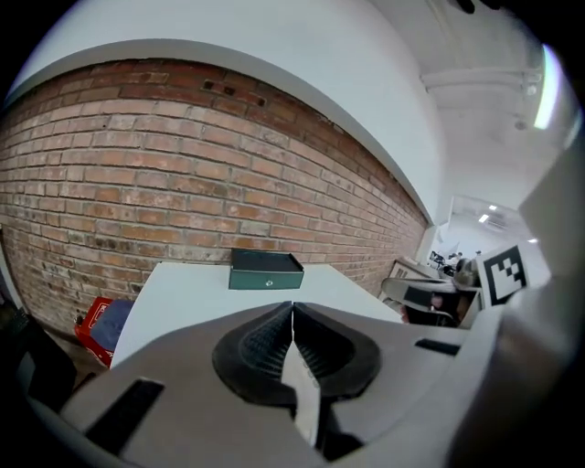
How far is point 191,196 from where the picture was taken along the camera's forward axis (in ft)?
1.259

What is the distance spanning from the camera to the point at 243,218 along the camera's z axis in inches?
19.29

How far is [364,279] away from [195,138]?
1.417 meters

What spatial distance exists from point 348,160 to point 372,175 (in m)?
0.245

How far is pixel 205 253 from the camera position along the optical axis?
0.455 metres

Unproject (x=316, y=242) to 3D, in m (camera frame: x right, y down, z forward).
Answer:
(0.123, 0.047, 0.696)

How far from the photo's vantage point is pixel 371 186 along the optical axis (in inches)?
31.10

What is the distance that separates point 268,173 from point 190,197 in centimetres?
28.1

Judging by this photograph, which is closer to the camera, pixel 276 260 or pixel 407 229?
pixel 276 260

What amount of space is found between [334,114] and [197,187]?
57.2 cm

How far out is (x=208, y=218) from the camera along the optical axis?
43.0cm

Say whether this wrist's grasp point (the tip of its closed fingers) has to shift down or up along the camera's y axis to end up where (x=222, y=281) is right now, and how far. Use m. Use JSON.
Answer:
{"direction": "down", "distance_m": 0.102}

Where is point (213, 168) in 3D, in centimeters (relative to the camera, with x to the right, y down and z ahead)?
(-25.7, -21.1, 39.1)

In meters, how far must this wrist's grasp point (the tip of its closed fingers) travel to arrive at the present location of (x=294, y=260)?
0.426

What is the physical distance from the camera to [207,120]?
0.330 meters

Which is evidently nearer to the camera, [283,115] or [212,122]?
[212,122]

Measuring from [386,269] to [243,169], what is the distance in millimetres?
1626

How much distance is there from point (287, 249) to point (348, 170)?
0.516 meters

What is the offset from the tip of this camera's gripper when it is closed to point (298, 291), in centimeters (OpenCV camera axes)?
(1.3, 15.2, 35.9)

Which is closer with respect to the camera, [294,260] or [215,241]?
[215,241]

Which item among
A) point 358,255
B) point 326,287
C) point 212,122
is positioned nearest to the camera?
point 212,122

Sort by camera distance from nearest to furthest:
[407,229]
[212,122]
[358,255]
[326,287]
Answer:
[212,122], [326,287], [358,255], [407,229]

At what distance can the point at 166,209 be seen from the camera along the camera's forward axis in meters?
0.355

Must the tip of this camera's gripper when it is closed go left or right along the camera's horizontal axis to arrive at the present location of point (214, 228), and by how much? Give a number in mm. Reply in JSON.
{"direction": "left", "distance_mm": 282}

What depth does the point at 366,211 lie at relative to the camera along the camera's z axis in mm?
837

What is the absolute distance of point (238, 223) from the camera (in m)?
0.483

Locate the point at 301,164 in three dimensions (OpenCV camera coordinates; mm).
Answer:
(35, -281, 532)
